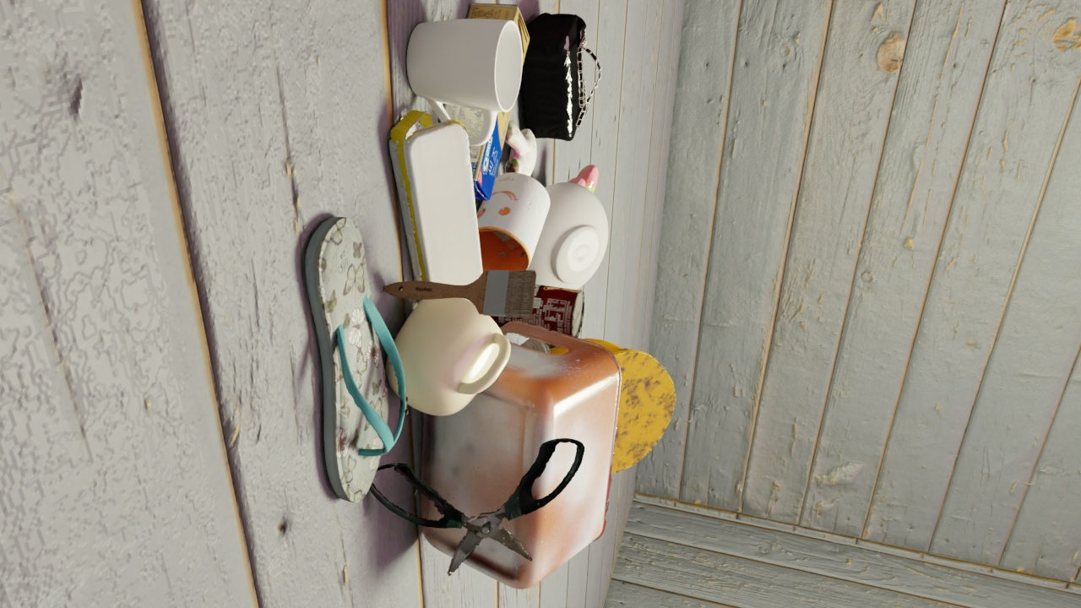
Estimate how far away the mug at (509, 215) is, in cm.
93.9
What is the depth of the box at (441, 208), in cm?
76.2
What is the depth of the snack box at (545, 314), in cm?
105.2
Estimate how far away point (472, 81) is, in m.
0.685
